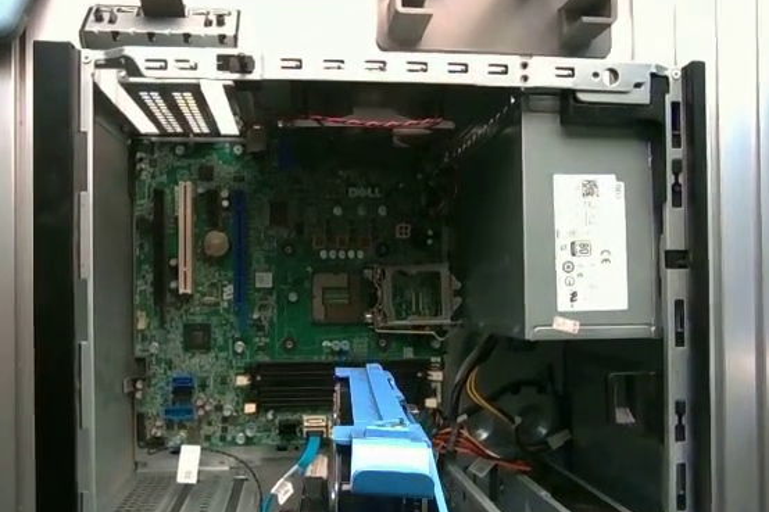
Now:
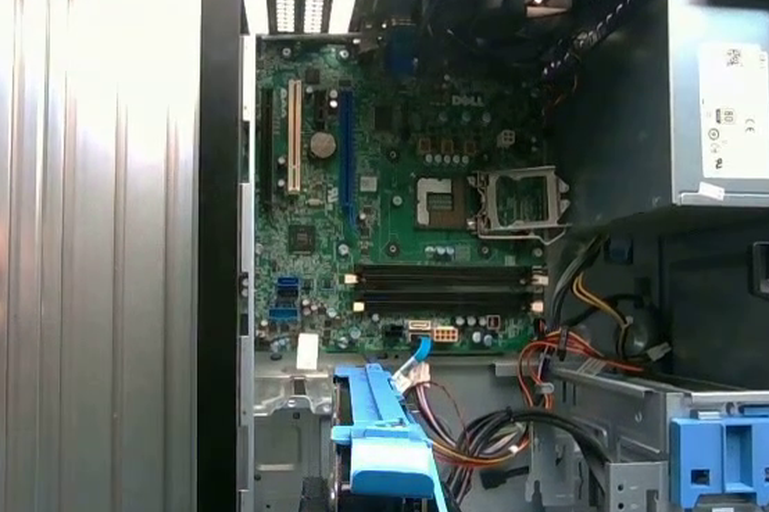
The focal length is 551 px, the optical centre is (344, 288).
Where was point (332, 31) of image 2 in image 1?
[222, 131]
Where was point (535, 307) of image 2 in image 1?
[428, 403]
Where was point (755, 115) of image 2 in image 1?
[611, 246]
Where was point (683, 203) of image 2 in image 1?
[537, 338]
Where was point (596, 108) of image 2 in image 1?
[478, 214]
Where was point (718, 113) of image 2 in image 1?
[573, 245]
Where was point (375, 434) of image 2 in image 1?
on the gripper
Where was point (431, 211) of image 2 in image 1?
[327, 306]
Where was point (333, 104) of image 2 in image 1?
[225, 203]
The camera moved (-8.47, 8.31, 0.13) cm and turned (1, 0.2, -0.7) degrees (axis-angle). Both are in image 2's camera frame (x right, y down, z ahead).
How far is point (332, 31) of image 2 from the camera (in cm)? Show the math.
Match in image 1: (222, 131)
Lens distortion: small
Without the rotation = (222, 131) rotated by (-1, -0.2, 0.7) degrees = (222, 140)
Disparity in x = 222 - 332 = -110 px
Pixels from centre = 222 - 344 = -122 px
Depth = (focal length · move right - pixels from centre · move ahead) / disparity = (551 · (-8.47) - (-122) · 0.13) / (-110) = (-4666.97 - (-15.86)) / (-110) = -4651.11 / (-110) = 42.3 cm
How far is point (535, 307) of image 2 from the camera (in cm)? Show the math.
Match in image 1: (428, 403)
Lens distortion: small
Without the rotation = (428, 403) rotated by (-1, -0.2, 0.7) degrees = (425, 414)
Disparity in x = 425 - 535 = -110 px
Pixels from centre = 425 - 344 = 81 px
Depth = (focal length · move right - pixels from centre · move ahead) / disparity = (551 · (-8.47) - 81 · 0.13) / (-110) = (-4666.97 - 10.53) / (-110) = -4677.5 / (-110) = 42.5 cm
